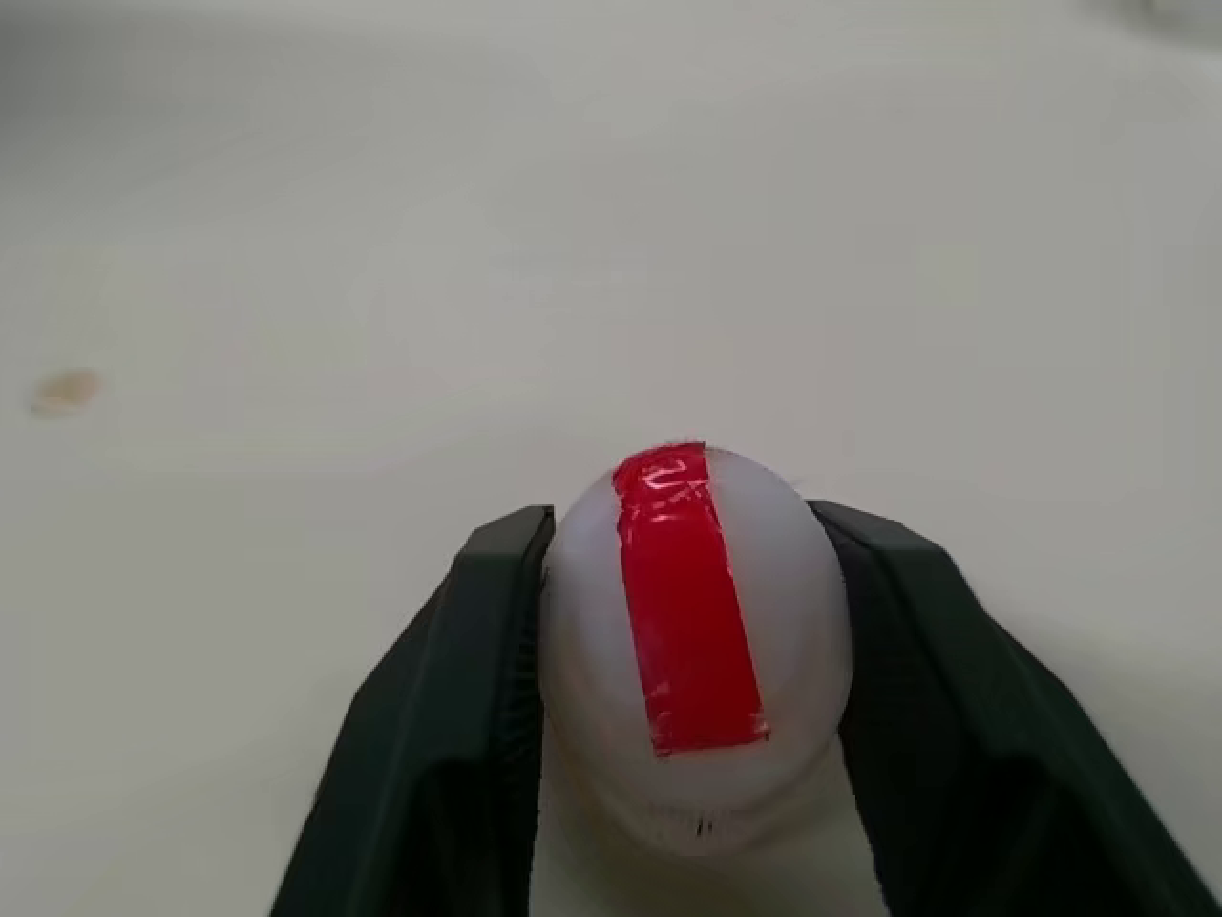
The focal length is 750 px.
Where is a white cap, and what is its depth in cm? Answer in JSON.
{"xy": [697, 631], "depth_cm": 7.1}
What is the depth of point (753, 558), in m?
0.07
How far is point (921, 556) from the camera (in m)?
0.08
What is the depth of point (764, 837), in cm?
8.0
